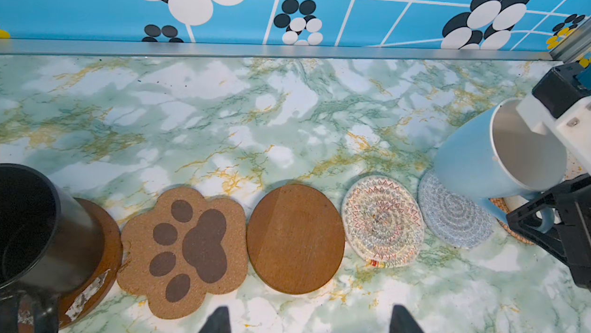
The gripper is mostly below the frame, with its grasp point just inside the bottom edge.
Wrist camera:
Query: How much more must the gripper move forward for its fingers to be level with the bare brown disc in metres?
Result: 0.204
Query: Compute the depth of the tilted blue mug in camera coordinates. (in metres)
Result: 0.310
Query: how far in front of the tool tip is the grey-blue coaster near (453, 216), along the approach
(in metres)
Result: 0.261
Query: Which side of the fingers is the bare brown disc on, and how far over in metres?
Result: left 0.008
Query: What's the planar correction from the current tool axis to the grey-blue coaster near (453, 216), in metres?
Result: right 0.192 and down 0.175
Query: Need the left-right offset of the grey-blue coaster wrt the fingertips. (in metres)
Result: right 0.192
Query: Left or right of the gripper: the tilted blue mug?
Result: right
